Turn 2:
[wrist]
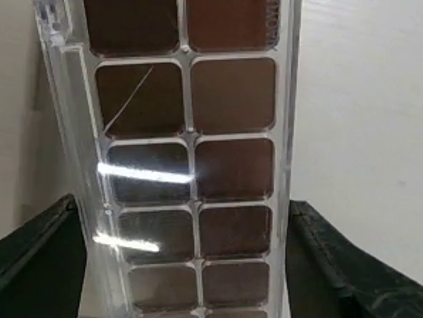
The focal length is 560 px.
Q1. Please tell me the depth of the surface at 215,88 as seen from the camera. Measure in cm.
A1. 12.0

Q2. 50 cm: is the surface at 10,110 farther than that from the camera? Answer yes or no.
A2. no

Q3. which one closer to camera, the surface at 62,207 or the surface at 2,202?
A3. surface at 62,207

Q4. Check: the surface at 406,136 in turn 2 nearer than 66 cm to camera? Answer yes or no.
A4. yes

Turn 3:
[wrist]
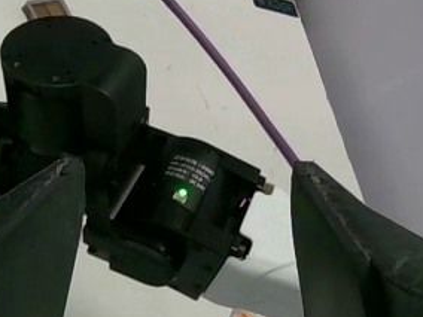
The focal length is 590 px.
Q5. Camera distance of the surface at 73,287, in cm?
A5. 57.1

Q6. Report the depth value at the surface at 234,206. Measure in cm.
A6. 33.3

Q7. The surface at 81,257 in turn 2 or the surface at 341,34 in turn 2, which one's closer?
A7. surface at 81,257 in turn 2

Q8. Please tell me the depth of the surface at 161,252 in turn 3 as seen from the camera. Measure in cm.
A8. 31.6

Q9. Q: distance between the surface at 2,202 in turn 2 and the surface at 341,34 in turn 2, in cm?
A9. 21.0

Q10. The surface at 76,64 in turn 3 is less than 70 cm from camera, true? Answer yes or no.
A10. yes

